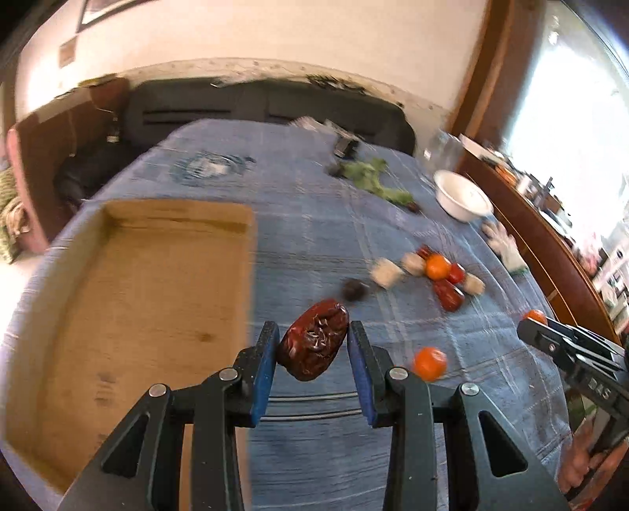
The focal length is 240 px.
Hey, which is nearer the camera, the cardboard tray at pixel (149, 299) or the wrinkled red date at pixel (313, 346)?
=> wrinkled red date
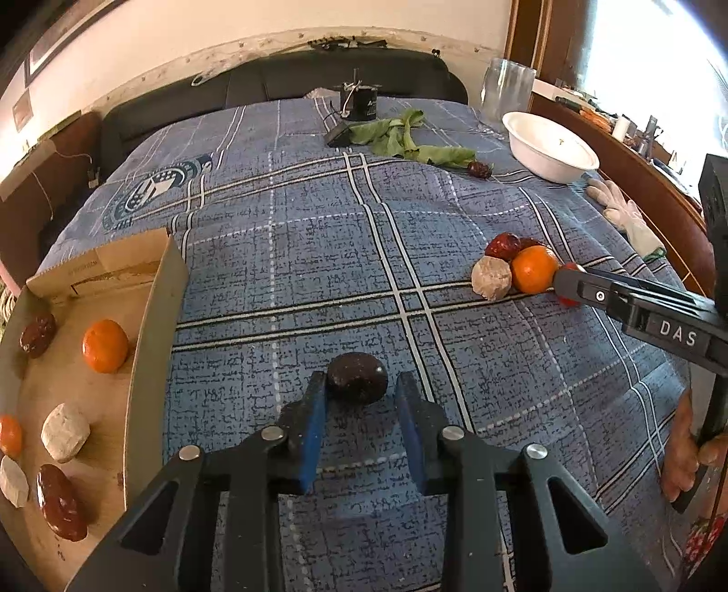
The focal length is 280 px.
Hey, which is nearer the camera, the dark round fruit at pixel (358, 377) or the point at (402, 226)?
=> dark round fruit at pixel (358, 377)
